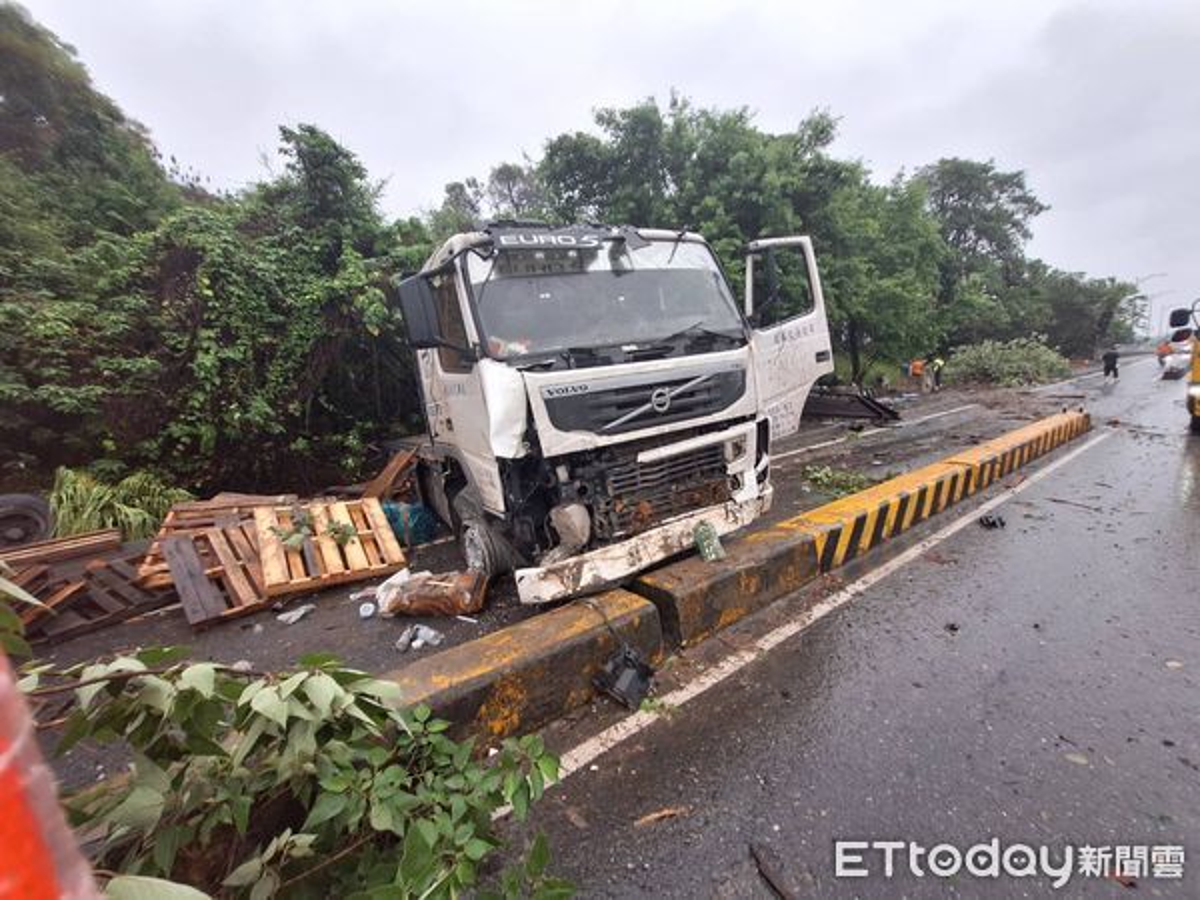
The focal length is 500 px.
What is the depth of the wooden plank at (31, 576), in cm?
378.3
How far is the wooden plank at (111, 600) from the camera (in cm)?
388.8
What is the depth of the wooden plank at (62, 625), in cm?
370.9
